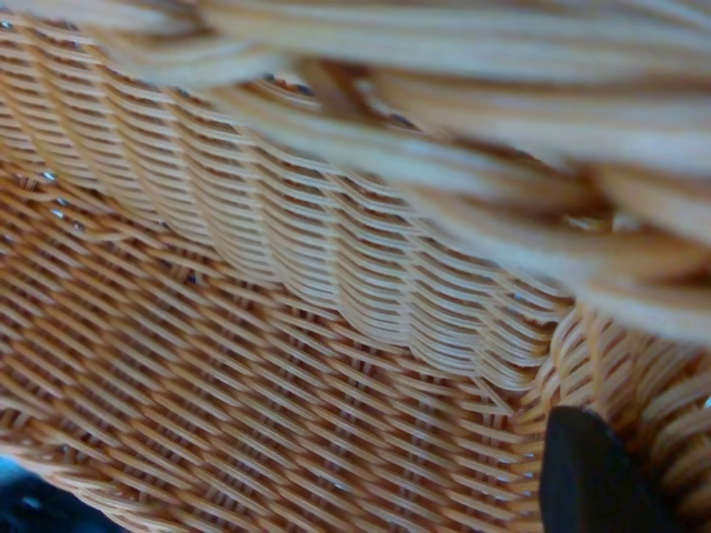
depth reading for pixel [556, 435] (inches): 5
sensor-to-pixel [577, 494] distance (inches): 4
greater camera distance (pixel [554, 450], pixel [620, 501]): pixel [554, 450]
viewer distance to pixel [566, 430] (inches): 4
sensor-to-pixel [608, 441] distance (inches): 4
